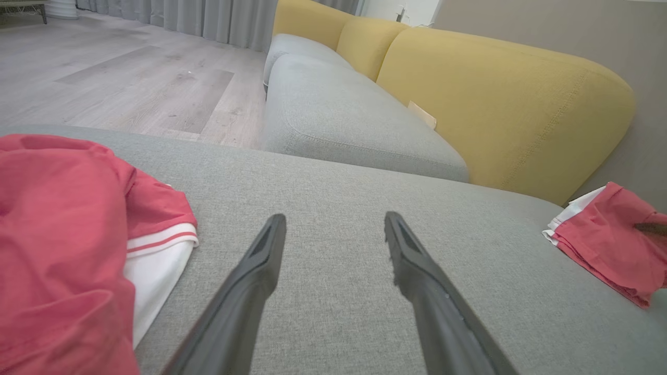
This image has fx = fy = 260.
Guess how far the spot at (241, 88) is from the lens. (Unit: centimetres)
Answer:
175.7
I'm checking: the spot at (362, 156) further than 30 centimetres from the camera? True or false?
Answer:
true
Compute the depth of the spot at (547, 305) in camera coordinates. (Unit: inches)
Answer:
9.9
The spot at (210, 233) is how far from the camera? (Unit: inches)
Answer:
8.2
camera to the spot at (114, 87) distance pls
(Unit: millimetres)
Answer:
1239
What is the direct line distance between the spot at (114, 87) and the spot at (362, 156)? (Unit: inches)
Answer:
55.7
